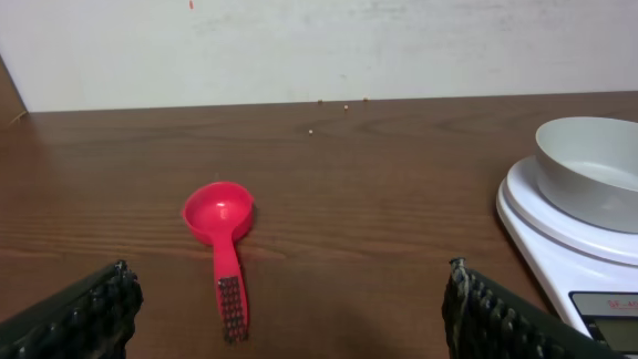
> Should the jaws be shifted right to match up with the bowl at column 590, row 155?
Yes
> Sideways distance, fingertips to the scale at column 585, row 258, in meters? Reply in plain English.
The side offset from the fingertips to the scale works out to 0.218 m right.
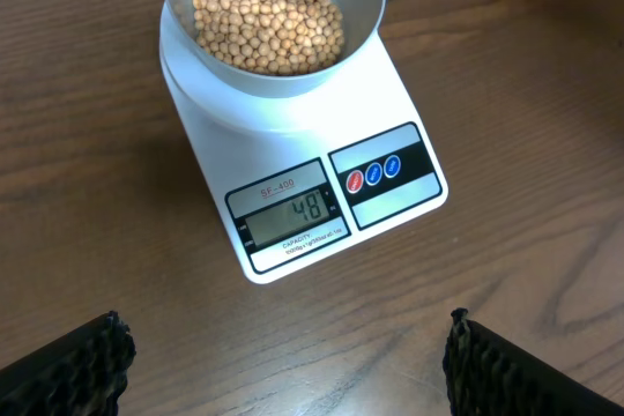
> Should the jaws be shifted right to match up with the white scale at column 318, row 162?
Yes
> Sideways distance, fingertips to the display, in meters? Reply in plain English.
The side offset from the fingertips to the display works out to 0.006 m right.
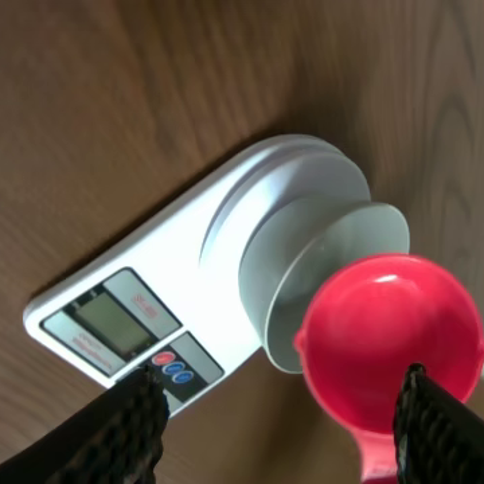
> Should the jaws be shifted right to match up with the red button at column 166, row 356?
No
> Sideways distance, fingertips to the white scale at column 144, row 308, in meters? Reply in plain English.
The side offset from the fingertips to the white scale works out to 0.082 m left.
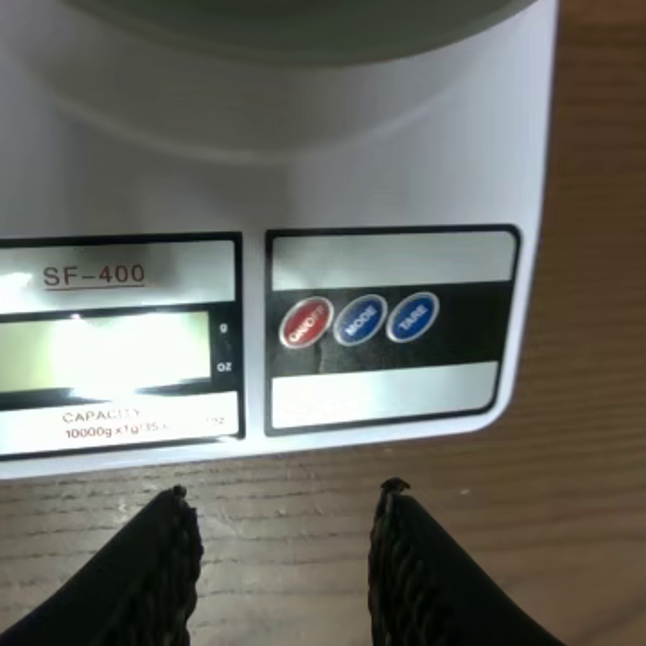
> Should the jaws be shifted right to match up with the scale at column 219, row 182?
No
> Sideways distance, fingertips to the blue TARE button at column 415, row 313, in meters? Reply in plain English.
The side offset from the fingertips to the blue TARE button at column 415, row 313 works out to 0.033 m right.
